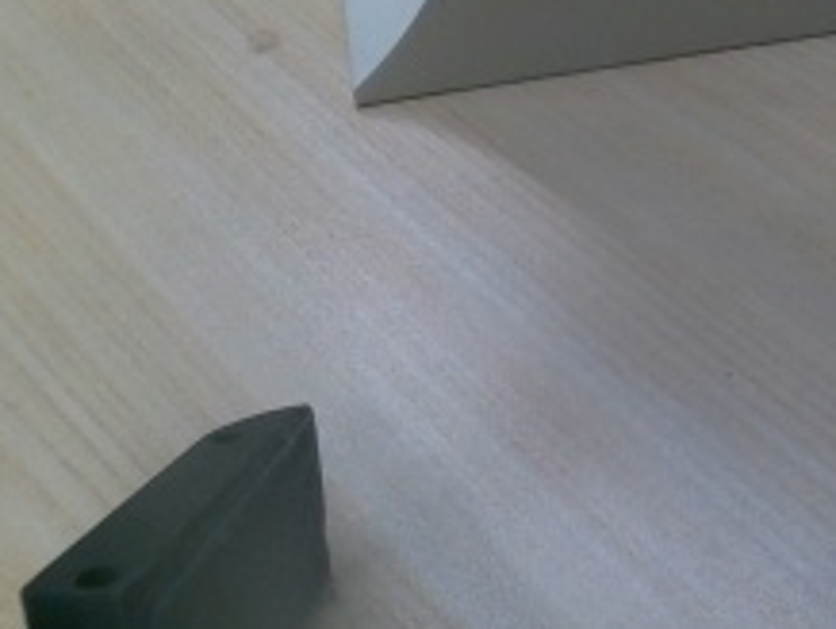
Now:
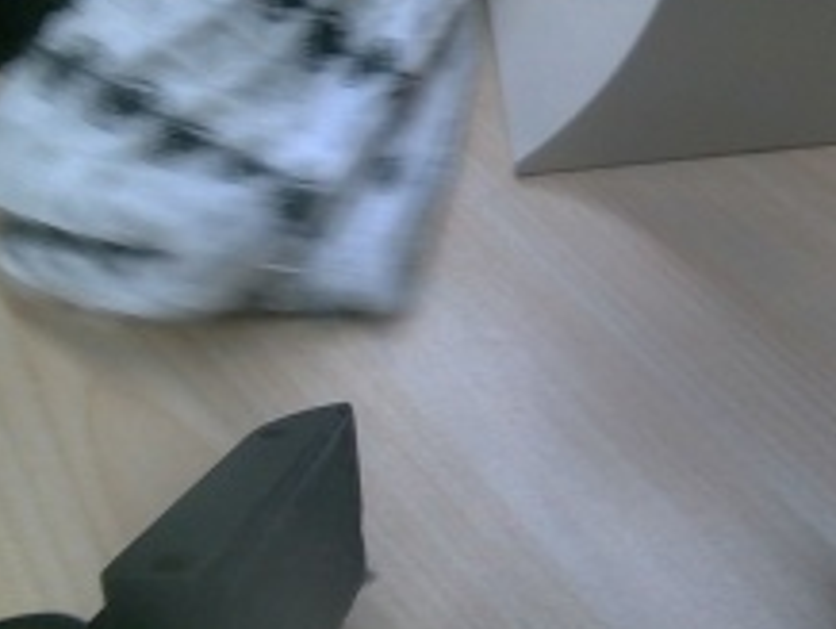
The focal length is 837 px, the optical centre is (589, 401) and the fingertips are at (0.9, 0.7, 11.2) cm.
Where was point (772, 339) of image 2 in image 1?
[651, 271]
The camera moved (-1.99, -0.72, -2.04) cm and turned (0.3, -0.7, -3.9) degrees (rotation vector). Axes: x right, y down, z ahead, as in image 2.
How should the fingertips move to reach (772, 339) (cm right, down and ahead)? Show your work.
Match in image 1: (651, 271)
Lens distortion: small
Corrected for the turn = (651, 271) rotated by (-0.3, 0.7, 3.9) degrees = (670, 280)
Disparity in x = 670 - 772 = -102 px
Pixels from centre = 670 - 589 = 81 px
Depth = (focal length * move right - pixels from centre * move ahead) / disparity = (837 * (-1.99) - 81 * (-2.04)) / (-102) = (-1665.63 - (-165.24)) / (-102) = -1500.39 / (-102) = 14.7 cm
Right of the camera = (x - centre x) * depth / focal length = (772 - 589) * 14.7 / 837 = 3.2 cm
Down from the camera = (y - centre y) * depth / focal length = (339 - 401) * 14.7 / 837 = -1.1 cm
From the fingertips = (right, down, depth) - fingertips = (3.2, -1.1, 14.7) - (0.9, 0.7, 11.2) = (2.3, -1.8, 3.5) cm
If I closed now, would that point be between the fingertips? no
